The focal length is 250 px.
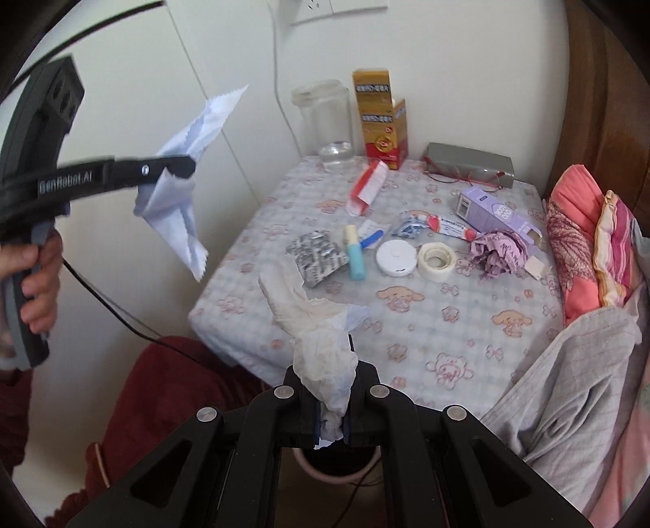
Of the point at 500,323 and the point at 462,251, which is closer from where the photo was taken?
the point at 500,323

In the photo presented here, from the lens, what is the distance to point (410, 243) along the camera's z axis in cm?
29.5

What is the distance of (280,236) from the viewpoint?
354 millimetres

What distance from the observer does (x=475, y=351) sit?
203 millimetres

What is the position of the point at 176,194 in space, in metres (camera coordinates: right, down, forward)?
(-0.107, -0.058, 0.145)

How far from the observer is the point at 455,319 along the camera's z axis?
8.97 inches

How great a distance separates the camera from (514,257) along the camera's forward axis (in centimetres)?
19.7

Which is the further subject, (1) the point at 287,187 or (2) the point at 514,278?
(1) the point at 287,187

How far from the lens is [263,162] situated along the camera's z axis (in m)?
0.545

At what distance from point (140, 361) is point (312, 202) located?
38.3 centimetres

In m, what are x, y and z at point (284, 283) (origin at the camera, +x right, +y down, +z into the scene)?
(-0.019, 0.003, 0.109)

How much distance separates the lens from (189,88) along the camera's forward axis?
345mm

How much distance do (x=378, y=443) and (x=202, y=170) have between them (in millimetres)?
568

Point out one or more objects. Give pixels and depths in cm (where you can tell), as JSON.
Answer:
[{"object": "foil blister pack", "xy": [317, 256], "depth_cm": 31.5}, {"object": "clear jar", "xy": [325, 118]}, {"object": "yellow box", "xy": [378, 118], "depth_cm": 31.9}, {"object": "purple box", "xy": [496, 211], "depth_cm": 24.6}, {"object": "red-white sachet", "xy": [368, 187], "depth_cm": 33.9}, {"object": "crumpled white tissue", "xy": [309, 313], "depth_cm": 10.1}]

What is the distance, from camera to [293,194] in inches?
16.09

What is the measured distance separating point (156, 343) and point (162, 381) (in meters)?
0.072

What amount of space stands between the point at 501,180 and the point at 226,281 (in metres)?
0.455

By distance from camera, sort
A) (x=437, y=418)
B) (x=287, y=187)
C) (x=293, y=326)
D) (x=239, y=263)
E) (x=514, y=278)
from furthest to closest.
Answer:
(x=287, y=187) → (x=239, y=263) → (x=514, y=278) → (x=293, y=326) → (x=437, y=418)
